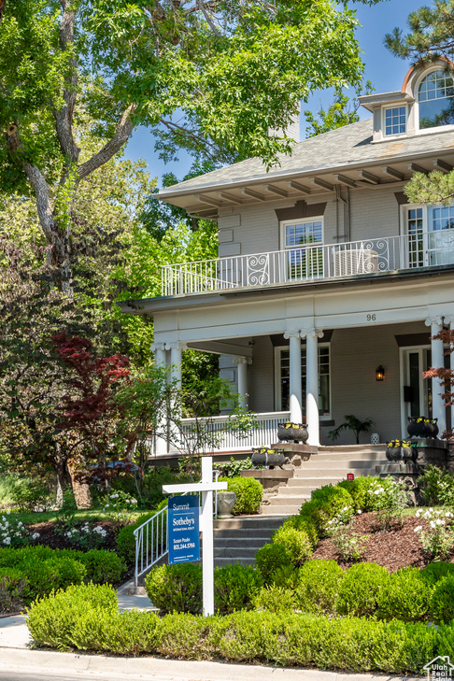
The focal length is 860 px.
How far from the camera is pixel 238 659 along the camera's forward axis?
327 inches

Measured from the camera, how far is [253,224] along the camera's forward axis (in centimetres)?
2332

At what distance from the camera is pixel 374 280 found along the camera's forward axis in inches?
743

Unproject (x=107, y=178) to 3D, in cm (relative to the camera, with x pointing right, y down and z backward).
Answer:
(-490, -665, -3521)

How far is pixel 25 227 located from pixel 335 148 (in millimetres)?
14837

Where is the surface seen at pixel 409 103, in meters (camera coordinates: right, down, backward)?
(4.67, -6.07, -21.92)

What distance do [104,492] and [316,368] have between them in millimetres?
5610

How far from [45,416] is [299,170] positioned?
8454 millimetres

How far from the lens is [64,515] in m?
15.0

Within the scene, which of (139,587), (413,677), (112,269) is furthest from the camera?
(112,269)

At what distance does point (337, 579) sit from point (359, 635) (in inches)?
63.6

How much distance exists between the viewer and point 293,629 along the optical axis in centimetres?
810

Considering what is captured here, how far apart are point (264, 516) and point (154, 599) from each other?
4.83 meters

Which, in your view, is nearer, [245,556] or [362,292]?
[245,556]

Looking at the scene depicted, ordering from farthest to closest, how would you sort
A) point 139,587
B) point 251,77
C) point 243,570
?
point 251,77 > point 139,587 > point 243,570

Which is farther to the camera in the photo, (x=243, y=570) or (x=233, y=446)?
(x=233, y=446)

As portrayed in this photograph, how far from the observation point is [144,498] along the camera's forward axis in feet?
59.6

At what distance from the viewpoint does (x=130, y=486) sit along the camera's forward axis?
18758mm

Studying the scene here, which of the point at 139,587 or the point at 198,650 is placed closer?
the point at 198,650

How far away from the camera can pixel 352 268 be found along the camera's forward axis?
67.2 ft

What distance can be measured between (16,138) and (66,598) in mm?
15329

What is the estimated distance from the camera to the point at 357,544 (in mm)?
11616

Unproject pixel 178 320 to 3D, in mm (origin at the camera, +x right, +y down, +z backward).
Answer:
(-1208, -493, -21511)
